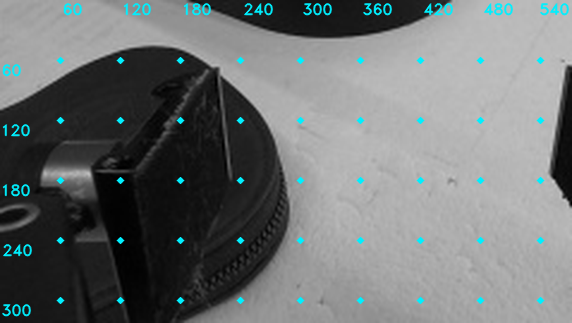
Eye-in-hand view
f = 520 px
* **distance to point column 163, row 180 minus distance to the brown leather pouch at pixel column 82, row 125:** -97mm
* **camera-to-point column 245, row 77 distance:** 232mm
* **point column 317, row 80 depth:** 225mm
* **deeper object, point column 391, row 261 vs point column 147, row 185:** point column 391, row 261
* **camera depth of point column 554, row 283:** 151mm
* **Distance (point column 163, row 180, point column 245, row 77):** 152mm
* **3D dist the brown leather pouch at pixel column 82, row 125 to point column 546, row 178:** 161mm
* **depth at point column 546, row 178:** 175mm
